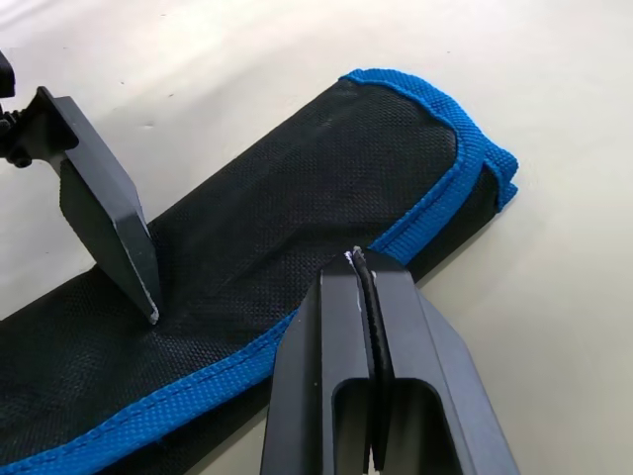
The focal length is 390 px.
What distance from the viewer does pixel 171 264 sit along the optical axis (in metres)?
0.12

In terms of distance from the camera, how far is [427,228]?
0.11 metres

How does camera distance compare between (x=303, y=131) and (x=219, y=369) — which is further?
(x=303, y=131)

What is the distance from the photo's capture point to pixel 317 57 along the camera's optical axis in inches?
6.76

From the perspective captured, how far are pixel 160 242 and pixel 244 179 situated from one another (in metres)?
0.04

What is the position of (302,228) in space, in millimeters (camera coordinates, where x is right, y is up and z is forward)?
(-5, 2, 121)

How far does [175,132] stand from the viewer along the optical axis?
168 millimetres

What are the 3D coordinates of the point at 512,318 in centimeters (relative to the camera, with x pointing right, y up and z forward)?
(5.5, -2.3, 10.8)

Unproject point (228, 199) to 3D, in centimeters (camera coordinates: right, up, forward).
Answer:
(-3.1, 1.2, 13.4)

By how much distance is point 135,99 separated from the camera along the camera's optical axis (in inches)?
7.27

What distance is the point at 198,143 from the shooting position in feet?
0.53

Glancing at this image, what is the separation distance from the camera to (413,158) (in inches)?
4.80

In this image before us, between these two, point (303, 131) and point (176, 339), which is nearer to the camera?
point (176, 339)

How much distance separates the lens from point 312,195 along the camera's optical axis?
0.12 meters

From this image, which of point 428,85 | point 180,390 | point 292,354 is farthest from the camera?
point 428,85

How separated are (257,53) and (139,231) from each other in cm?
11.0

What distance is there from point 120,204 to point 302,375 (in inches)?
3.34

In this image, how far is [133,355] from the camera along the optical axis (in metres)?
0.11

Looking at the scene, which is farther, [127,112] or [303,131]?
[127,112]

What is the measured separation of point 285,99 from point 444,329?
12.8 centimetres

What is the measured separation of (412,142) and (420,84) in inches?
1.03

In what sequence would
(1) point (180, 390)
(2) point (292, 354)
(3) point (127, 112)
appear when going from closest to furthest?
(2) point (292, 354) < (1) point (180, 390) < (3) point (127, 112)

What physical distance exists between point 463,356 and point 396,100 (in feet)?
0.33
